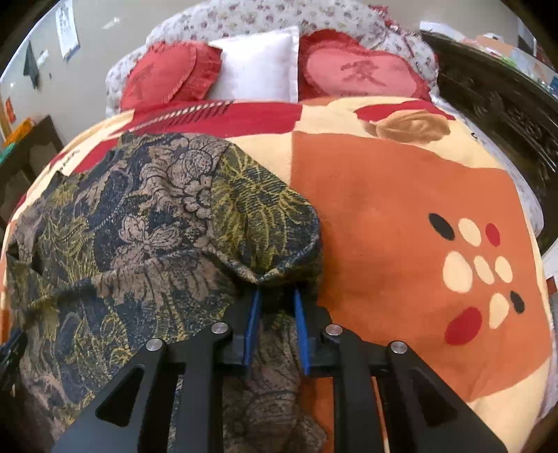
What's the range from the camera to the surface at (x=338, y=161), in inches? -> Somewhere near 5.6 inches.
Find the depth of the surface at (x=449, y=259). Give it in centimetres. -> I'd estimate 11.3 centimetres.
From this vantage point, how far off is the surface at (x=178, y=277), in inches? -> 3.9 inches.
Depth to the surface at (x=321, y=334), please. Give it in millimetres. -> About 74 millimetres from the camera.
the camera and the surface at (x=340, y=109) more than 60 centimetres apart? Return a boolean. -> false
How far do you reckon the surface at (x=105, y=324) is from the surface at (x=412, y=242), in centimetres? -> Around 20.1 centimetres, point to point.
